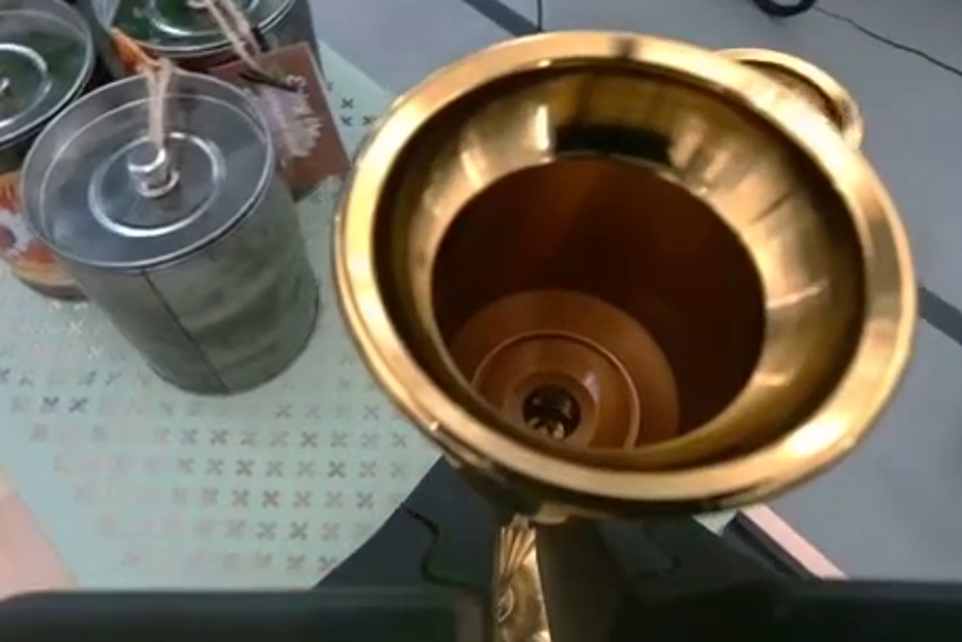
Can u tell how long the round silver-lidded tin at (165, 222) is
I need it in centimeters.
It measures roughly 11.2 cm.
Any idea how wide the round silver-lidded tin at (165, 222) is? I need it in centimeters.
I'd say 7.0 cm.
